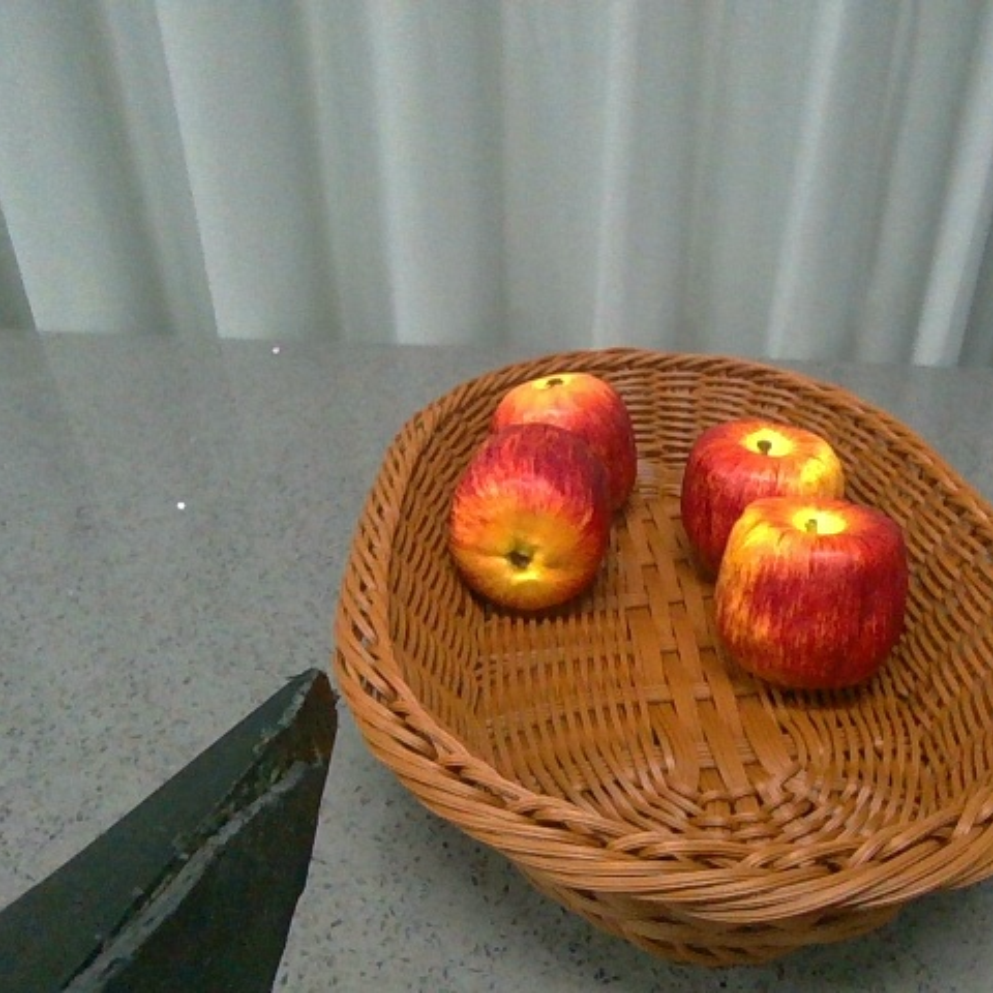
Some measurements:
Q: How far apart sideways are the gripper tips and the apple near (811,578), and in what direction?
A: Right: 6.3 cm.
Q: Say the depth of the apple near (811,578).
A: 27.1 cm.
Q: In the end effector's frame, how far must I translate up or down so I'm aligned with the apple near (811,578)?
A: Down: 8.6 cm.
